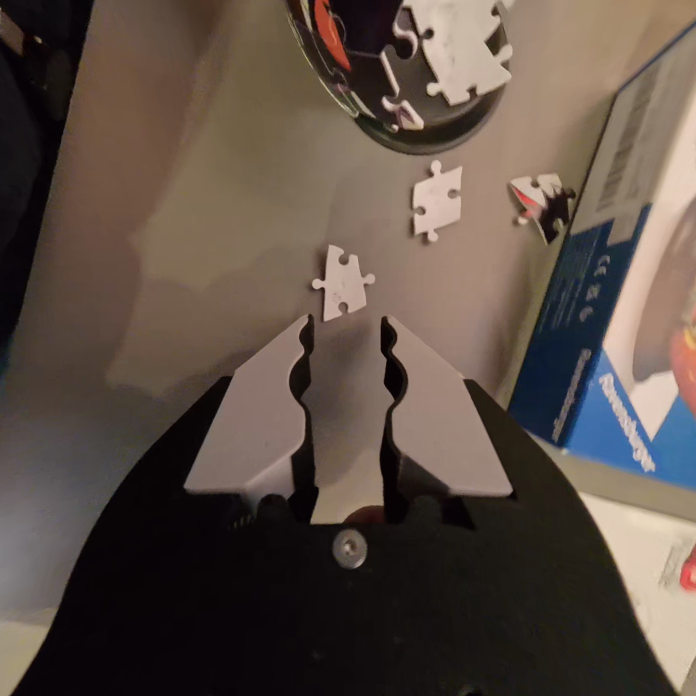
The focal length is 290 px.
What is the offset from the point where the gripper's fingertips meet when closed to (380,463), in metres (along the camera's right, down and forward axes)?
(0.018, 0.082, 0.017)

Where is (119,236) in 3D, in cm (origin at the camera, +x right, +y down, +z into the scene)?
(-12.5, -6.1, 16.0)

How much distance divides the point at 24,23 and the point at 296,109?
115mm

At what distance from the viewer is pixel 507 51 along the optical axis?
6.01 inches

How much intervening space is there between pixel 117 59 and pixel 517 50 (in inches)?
8.29

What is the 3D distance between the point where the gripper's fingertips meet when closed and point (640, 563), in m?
0.236

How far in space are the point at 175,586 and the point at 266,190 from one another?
169 mm

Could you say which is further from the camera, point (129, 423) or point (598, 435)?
point (129, 423)

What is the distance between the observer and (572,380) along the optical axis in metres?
0.131

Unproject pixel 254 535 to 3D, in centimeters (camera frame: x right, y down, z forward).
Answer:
(-1.6, 3.3, 5.1)

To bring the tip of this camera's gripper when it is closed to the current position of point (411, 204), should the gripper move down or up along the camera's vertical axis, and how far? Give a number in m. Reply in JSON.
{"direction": "up", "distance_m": 0.064}

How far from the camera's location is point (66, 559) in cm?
17.4

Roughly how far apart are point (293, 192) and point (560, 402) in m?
0.171

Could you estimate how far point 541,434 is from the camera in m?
0.140

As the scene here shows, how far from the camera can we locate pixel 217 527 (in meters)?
0.056

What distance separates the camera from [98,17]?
5.93 inches

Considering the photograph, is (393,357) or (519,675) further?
(393,357)

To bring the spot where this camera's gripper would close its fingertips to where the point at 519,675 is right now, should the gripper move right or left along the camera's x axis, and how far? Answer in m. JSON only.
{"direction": "right", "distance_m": 0.022}

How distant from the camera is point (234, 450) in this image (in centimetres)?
7.0

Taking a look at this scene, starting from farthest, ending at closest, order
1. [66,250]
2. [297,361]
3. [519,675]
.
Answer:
[66,250], [297,361], [519,675]

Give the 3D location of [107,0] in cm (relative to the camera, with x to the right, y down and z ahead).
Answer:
(-12.3, -17.8, 15.0)

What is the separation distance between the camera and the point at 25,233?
0.505ft

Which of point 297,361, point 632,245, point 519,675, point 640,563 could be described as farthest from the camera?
point 640,563

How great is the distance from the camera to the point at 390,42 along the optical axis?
80 mm

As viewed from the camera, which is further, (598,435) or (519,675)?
(598,435)

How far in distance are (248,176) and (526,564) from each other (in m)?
0.190

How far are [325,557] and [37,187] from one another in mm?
224
